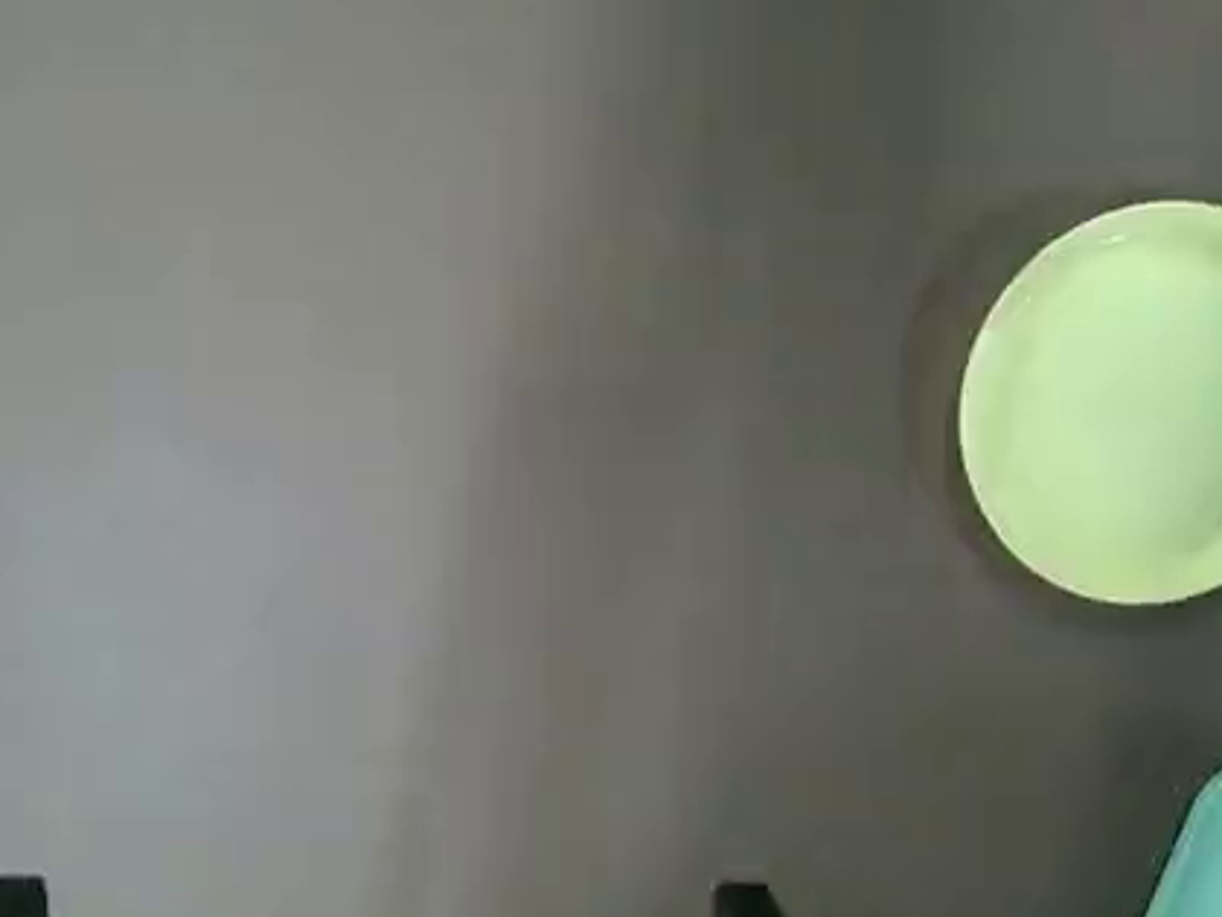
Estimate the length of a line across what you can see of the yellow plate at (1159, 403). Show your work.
Actual size: about 18.7 cm
Edges: (1157, 202), (1157, 604)
Size in pixels = 604 - 202 = 402 px
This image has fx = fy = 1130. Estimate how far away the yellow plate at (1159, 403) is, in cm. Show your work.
Depth = focal length * actual size / size in pixels = 1130 * 18.7 / 402 = 52.6 cm
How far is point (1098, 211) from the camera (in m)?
0.524
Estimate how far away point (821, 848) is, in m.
0.566
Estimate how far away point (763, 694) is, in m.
0.554
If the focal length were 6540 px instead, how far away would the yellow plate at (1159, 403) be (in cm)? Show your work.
Depth = focal length * actual size / size in pixels = 6540 * 18.7 / 402 = 304.2 cm
